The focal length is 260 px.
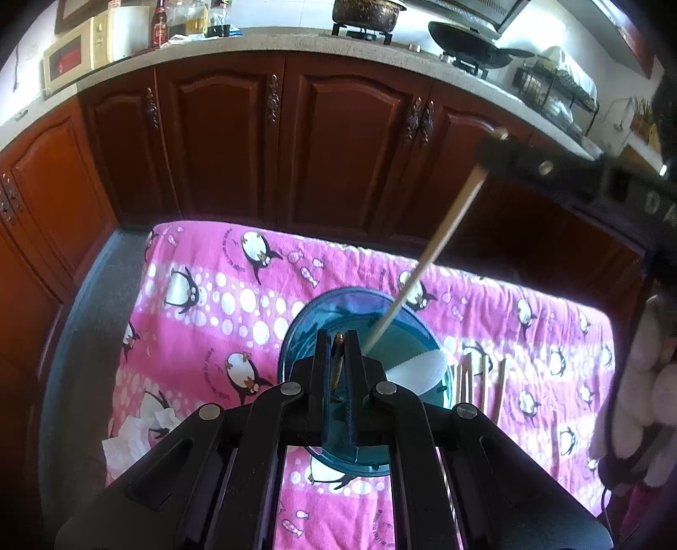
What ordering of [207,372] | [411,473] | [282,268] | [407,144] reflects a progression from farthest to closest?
[407,144], [282,268], [207,372], [411,473]

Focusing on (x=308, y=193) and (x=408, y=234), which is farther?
(x=408, y=234)

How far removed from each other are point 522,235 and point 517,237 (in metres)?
0.026

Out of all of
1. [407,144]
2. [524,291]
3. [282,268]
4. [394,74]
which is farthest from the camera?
[407,144]

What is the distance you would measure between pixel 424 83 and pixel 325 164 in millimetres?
397

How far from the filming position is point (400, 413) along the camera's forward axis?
0.065m

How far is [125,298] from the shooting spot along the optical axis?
30.90 inches

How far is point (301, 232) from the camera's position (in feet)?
3.295

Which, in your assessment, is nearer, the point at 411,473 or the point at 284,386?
the point at 411,473

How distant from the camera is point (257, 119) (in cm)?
63.2

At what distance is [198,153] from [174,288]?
65.4 centimetres

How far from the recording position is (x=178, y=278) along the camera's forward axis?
10.68 inches

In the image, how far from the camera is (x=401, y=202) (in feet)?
2.883

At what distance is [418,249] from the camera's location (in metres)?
1.074

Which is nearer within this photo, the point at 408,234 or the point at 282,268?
the point at 282,268

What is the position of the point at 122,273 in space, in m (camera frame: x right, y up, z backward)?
(-0.900, 0.014, -0.840)

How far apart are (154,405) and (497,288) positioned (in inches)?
17.55

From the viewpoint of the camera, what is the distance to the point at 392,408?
6.9 centimetres

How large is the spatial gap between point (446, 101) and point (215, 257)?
2.352ft

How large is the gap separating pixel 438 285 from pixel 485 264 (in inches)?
40.70

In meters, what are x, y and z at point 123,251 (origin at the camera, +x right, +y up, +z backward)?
(-0.958, 0.115, -0.896)

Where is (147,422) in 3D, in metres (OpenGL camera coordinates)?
(-0.190, -0.149, -0.183)

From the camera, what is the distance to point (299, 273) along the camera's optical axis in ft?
0.967
